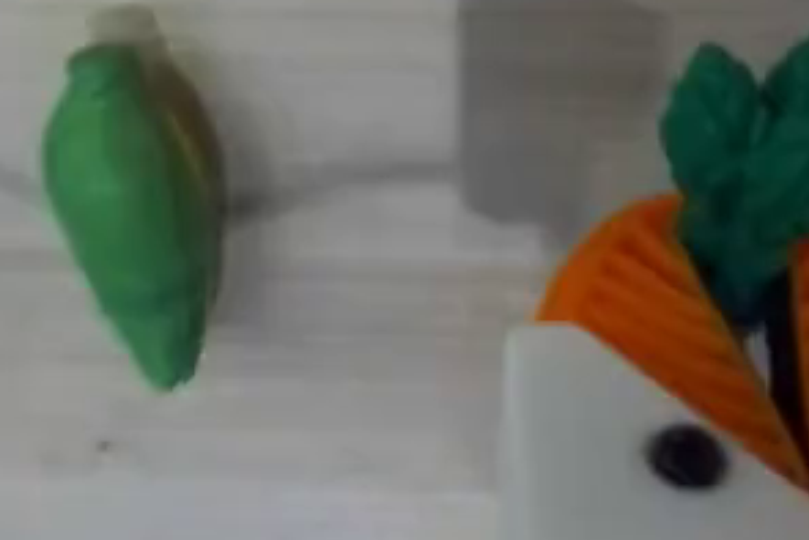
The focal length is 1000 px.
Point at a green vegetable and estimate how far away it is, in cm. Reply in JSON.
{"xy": [130, 176], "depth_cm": 20.6}
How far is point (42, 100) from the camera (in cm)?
23.5
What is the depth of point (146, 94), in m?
0.21
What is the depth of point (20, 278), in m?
0.26
